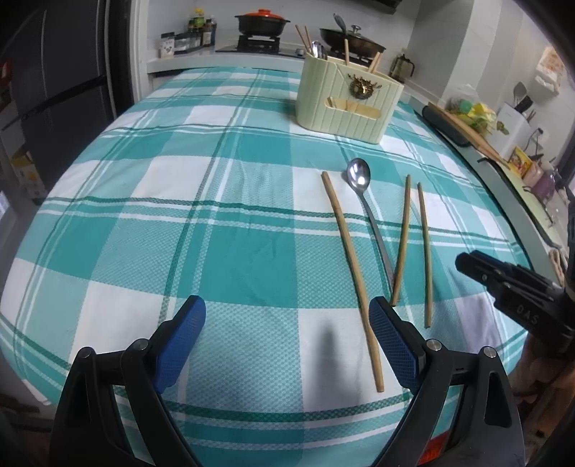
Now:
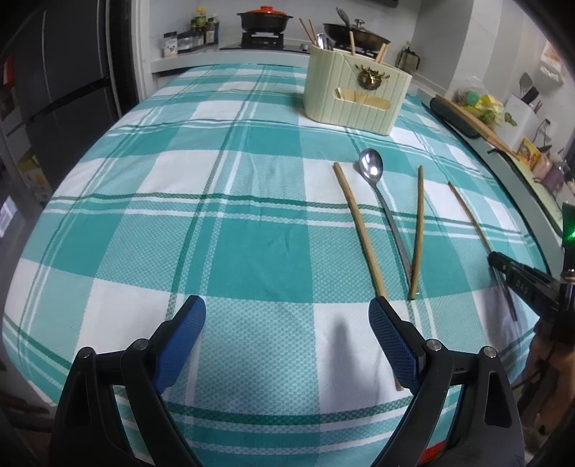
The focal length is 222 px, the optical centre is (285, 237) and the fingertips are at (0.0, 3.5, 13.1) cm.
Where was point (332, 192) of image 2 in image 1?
[319, 200]
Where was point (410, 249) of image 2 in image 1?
[394, 257]
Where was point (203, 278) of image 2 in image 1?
[194, 282]
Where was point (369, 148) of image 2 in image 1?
[358, 158]
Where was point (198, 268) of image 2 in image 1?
[189, 273]
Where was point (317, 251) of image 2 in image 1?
[303, 259]
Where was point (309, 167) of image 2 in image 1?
[298, 176]
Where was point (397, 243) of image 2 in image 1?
[381, 252]
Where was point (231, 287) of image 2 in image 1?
[220, 292]
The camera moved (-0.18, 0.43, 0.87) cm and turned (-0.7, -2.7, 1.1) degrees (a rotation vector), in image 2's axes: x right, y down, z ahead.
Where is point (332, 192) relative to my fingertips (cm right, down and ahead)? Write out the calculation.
Match in image 1: (319, 200)
Lens distortion: small
Corrected for the turn = (319, 200) rotated by (0.7, 2.7, -1.1) degrees = (329, 196)
Parallax in y = 196 - 192 = 4 px, too small to triangulate
Depth ≈ 21.9 cm
Right of the camera ≈ 4.7 cm
Down from the camera ≈ -4.6 cm
From the fingertips = (right, down, depth) - fingertips = (4.7, -4.6, 21.9) - (0.0, 3.5, 13.1) = (4.7, -8.1, 8.8) cm
Is that point where the fingertips would close? no
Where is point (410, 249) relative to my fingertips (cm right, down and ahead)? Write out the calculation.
Match in image 1: (394, 257)
Lens distortion: too large to triangulate
Depth ≈ 18.7 cm
Right of the camera ≈ 11.9 cm
Down from the camera ≈ 1.1 cm
From the fingertips = (right, down, depth) - fingertips = (11.9, 1.1, 18.7) - (0.0, 3.5, 13.1) = (11.9, -2.4, 5.6) cm
Is that point where the fingertips would close? no
